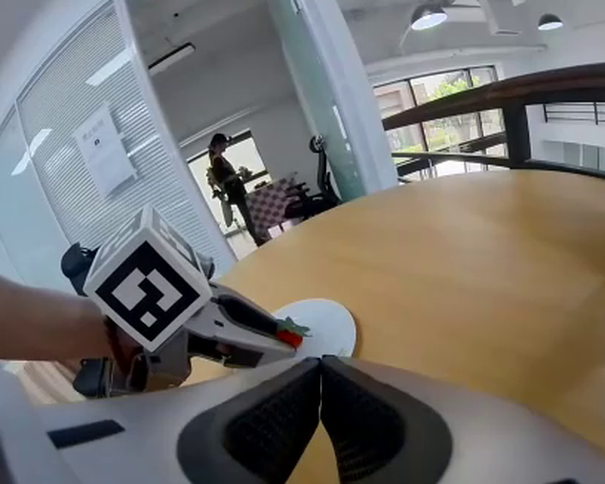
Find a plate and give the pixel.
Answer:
[326, 325]
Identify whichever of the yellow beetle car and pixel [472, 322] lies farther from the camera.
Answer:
I don't see the yellow beetle car anywhere in the frame.
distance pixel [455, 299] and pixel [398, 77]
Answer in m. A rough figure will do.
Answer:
5.0 meters
